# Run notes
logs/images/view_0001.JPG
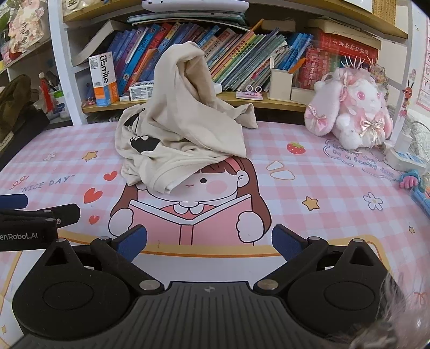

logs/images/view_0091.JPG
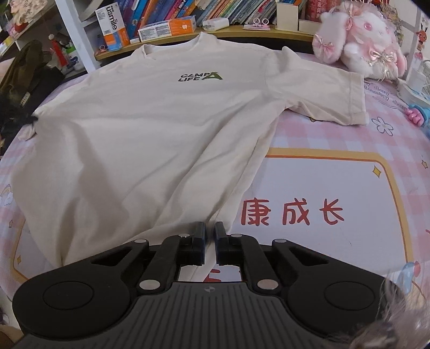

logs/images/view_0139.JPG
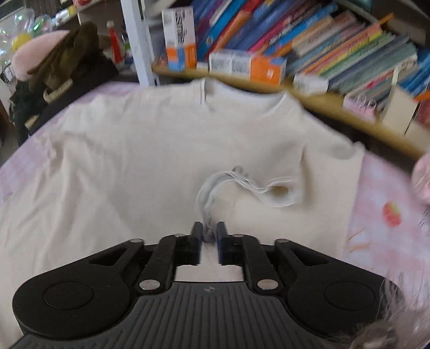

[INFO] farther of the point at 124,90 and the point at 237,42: The point at 124,90.
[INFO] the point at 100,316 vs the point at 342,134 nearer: The point at 100,316.
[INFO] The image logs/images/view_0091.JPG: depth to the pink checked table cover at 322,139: 212 mm.
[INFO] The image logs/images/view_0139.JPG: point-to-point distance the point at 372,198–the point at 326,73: 238 mm.
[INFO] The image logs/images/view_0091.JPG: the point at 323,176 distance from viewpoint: 186 mm.
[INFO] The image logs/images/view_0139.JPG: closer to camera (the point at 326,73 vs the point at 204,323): The point at 204,323.
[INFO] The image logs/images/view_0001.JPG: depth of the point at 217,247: 208 mm.
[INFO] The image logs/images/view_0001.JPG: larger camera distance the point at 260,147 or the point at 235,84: The point at 235,84.
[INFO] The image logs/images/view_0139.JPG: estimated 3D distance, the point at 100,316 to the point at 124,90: 554 mm.
